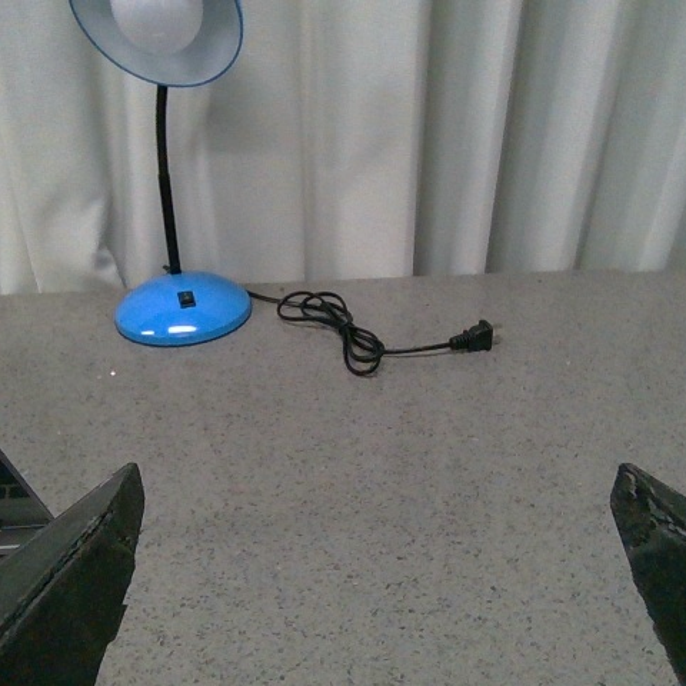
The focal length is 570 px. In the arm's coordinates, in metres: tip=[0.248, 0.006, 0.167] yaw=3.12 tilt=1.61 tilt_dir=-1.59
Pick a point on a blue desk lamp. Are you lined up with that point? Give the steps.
Blue desk lamp: at (177, 43)
Going straight down, the gripper lands: below the image
Error right in the image ≈ -0.106 m
Error up in the image ≈ 0.372 m
Image right, in the arm's axes = (cos(yaw), sin(yaw)) = (cos(3.12), sin(3.12)) = (-1.000, 0.022)
Image up, in the arm's axes = (-sin(yaw), cos(yaw)) = (-0.022, -1.000)
Move = error right × image right + error up × image up = -0.106 × (-1.000, 0.022) + 0.372 × (-0.022, -1.000) = (0.098, -0.374) m
New position = tip + move = (0.248, 0.006) + (0.098, -0.374) = (0.346, -0.368) m
Distance to move = √(0.098² + (-0.374)²) = 0.387 m
Lined up (within 0.02 m)? 0.387 ≥ 0.02, so no
